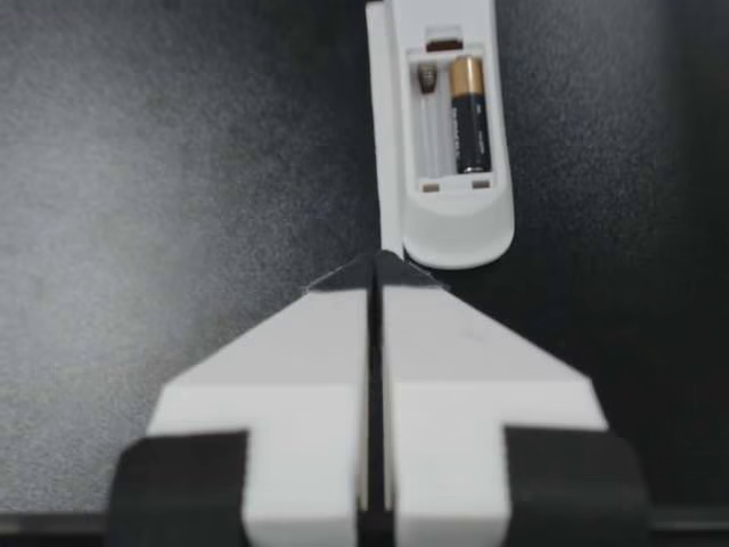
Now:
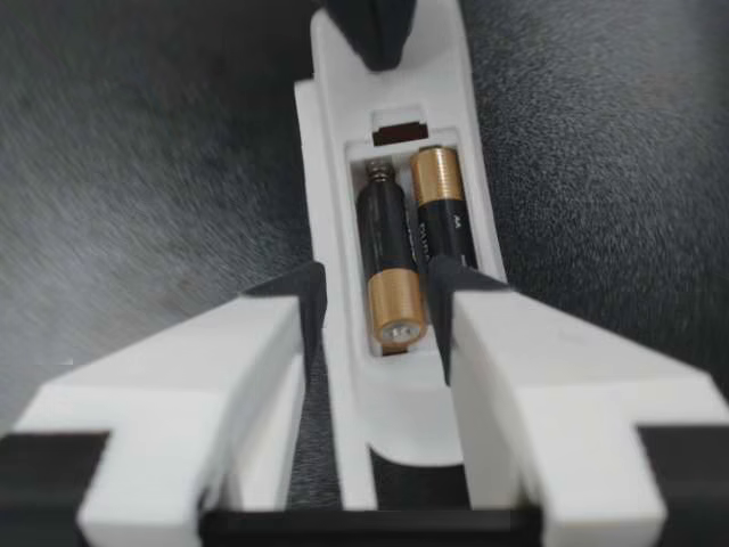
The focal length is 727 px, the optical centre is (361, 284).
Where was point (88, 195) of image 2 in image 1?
[212, 72]
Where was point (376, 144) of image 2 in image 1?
[427, 51]
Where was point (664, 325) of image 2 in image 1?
[608, 189]
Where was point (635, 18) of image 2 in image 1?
out of view
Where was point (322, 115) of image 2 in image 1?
[390, 27]
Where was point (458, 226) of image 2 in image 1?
[479, 112]
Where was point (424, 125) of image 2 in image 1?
[461, 41]
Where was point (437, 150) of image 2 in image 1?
[468, 59]
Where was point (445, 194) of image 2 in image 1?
[471, 89]
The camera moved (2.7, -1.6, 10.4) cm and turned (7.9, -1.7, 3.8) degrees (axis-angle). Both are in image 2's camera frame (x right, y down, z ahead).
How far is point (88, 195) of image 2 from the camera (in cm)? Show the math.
Same point in image 1: (212, 72)
Lens distortion: small
With the camera's turn undone = (212, 72) rotated by (-7.9, 1.7, -3.8) degrees = (228, 187)
Parallax in x = 228 - 88 = 140 px
Pixels from centre = 228 - 361 = -133 px
Depth = (focal length * move right - pixels from centre * move ahead) / parallax = (727 * 2.7 - (-133) * 10.4) / 140 = (1962.9 - (-1383.2)) / 140 = 3346.1 / 140 = 23.9 cm
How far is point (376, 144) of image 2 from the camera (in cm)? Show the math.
Same point in image 1: (427, 51)
Lens distortion: small
With the camera's turn undone = (427, 51) rotated by (-7.9, 1.7, -3.8) degrees = (434, 153)
Parallax in x = 434 - 376 = 58 px
Pixels from centre = 434 - 361 = 73 px
Depth = (focal length * move right - pixels from centre * move ahead) / parallax = (727 * 2.7 - 73 * 10.4) / 58 = (1962.9 - 759.2) / 58 = 1203.7 / 58 = 20.8 cm
